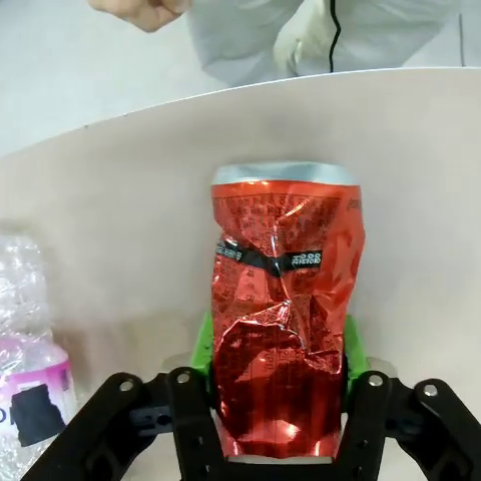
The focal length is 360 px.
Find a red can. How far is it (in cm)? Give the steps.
Location: (288, 215)
Endpoints: (212, 309), (345, 310)
Size in the image = sqrt((345 - 212)^2 + (310 - 309)^2) = 133 px
True size ≈ 4.3 cm
Depth = focal length * true size / size in the image = 360 * 4.3 / 133 = 11.6 cm
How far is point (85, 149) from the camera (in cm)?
14.9
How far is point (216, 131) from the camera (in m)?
0.148
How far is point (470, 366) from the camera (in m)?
0.160
